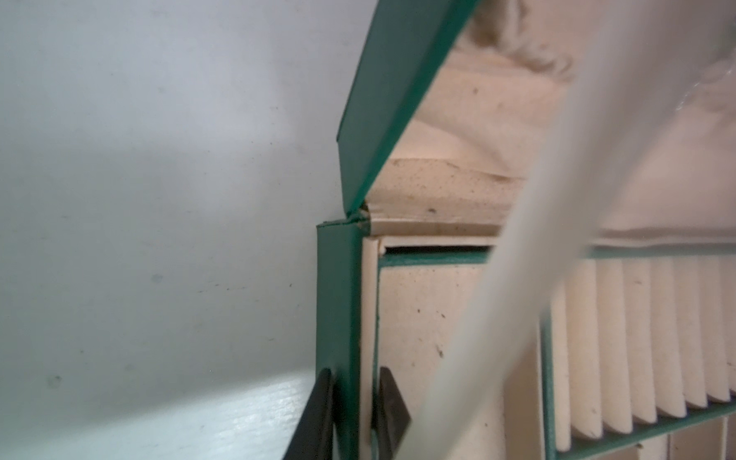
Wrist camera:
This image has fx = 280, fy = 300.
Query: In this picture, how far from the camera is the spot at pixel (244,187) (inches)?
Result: Roughly 4.6 inches.
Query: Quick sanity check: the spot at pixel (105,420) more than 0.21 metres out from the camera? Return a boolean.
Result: False
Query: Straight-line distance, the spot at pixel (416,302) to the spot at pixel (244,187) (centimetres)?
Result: Roughly 8.9 centimetres.
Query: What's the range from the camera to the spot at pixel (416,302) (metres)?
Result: Roughly 0.127 metres.
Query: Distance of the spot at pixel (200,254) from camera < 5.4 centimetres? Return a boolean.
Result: False
